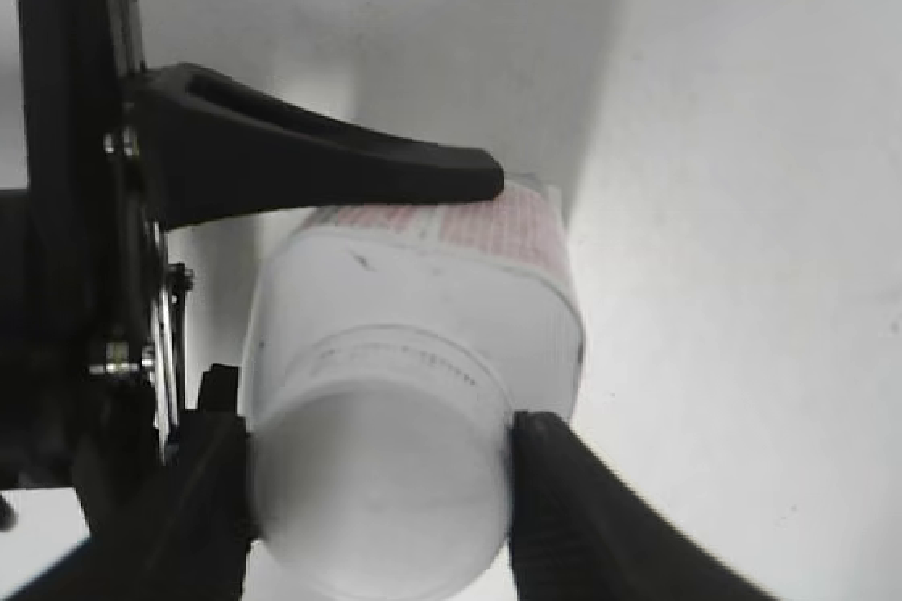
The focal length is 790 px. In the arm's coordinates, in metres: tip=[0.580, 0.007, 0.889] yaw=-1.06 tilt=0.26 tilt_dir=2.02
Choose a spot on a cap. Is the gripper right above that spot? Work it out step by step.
Cap: at (377, 506)
Going straight down, the gripper lands at: (382, 473)
Offset right in the picture ≈ 0.002 m
Offset up in the picture ≈ 0.004 m
Picture right, in the arm's axes = (cos(yaw), sin(yaw)) = (cos(-1.06), sin(-1.06)) = (0.489, -0.872)
Picture up, in the arm's axes = (-sin(yaw), cos(yaw)) = (0.872, 0.489)
Move = offset right × picture right + offset up × picture up = 0.002 × (0.489, -0.872) + 0.004 × (0.872, 0.489) = (0.004, 0.000) m
Goal = tip + move = (0.580, 0.007) + (0.004, 0.000) = (0.584, 0.007) m
Distance to move = √(0.004² + 0.000²) = 0.004 m
Lined up (within 0.02 m)? 0.004 < 0.02, so yes
